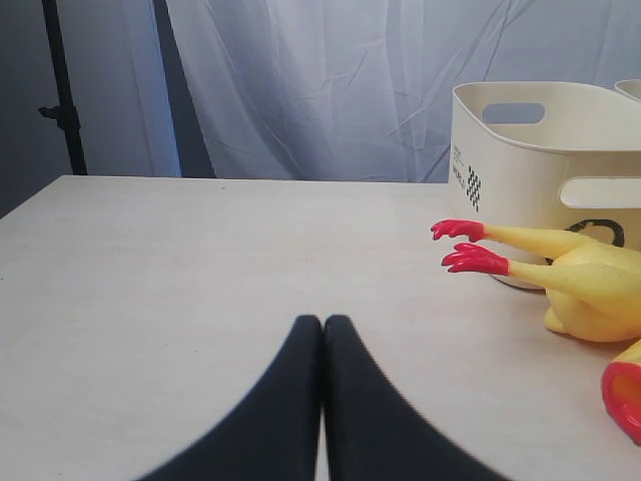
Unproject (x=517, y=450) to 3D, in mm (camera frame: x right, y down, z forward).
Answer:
(126, 148, 317)

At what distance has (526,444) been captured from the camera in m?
0.322

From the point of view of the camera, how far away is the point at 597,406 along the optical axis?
34.8 cm

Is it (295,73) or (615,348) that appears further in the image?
(295,73)

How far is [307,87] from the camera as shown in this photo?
825 millimetres

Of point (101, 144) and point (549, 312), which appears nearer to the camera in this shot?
point (549, 312)

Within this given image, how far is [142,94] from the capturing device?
1030mm

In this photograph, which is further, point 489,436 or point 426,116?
point 426,116

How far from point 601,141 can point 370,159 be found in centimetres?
38.0

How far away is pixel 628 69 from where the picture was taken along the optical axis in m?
0.738

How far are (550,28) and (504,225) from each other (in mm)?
429

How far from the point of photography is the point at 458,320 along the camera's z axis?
430mm

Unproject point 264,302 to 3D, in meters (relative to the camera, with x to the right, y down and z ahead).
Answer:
(-0.050, 0.077, 0.453)

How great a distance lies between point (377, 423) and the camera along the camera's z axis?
0.073 m

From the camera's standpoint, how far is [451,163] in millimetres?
579

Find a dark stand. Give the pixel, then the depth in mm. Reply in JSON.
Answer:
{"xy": [66, 91], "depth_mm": 761}

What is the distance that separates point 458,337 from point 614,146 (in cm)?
29.9

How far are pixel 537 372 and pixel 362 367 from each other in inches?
13.31
